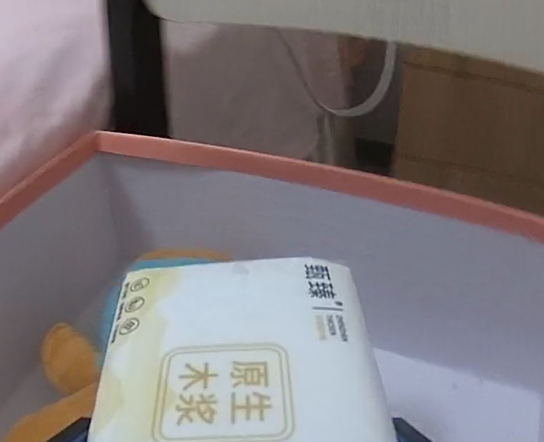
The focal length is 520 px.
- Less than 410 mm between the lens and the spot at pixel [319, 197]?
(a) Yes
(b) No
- (a)
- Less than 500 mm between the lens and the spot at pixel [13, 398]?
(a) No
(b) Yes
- (b)
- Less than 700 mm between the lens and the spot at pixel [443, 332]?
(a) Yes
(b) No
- (a)
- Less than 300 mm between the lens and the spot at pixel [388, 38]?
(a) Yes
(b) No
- (a)
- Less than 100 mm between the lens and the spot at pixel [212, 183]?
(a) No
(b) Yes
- (a)
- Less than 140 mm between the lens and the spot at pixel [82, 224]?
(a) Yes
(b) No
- (b)
